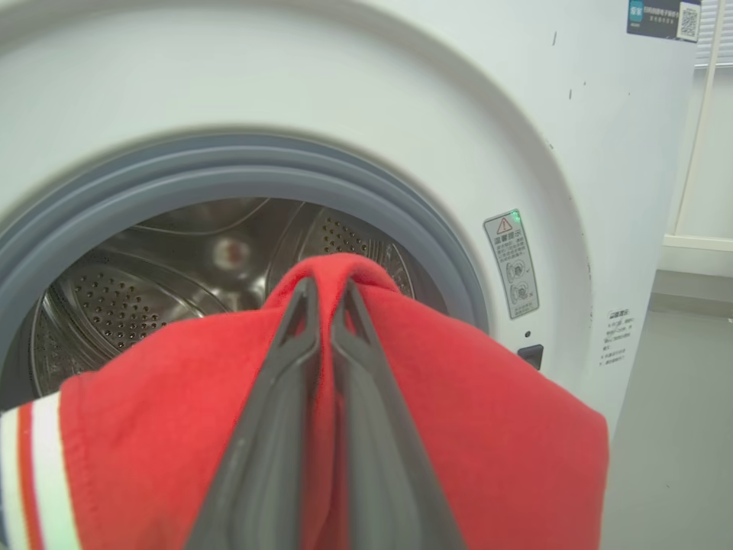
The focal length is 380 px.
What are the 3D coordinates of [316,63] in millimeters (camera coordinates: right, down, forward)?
(-24, -100, 175)

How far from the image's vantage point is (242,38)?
0.16m

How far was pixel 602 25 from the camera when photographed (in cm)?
20.8

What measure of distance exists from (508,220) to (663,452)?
33.63 inches

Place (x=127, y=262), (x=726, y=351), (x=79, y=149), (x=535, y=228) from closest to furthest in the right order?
(x=79, y=149)
(x=535, y=228)
(x=127, y=262)
(x=726, y=351)

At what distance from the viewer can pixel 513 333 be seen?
0.942 ft

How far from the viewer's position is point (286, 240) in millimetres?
590

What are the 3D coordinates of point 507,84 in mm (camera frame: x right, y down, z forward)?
(73, -99, 198)

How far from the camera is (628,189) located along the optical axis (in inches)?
9.95

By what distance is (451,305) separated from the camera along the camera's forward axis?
0.841 feet

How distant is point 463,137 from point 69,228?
206mm

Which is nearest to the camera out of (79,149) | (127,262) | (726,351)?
(79,149)

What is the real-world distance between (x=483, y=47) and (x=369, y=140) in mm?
71

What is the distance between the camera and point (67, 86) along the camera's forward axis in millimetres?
145

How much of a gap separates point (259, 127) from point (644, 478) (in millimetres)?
931

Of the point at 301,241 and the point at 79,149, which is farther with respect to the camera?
the point at 301,241

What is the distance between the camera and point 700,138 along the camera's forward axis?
157.0 cm

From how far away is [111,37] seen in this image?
143 millimetres

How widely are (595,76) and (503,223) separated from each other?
94mm

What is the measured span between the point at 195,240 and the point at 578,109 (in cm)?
48.3

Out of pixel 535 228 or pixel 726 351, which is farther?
pixel 726 351

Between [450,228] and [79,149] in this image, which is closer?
[79,149]

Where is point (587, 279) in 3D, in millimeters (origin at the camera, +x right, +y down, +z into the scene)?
(150, 3, 269)
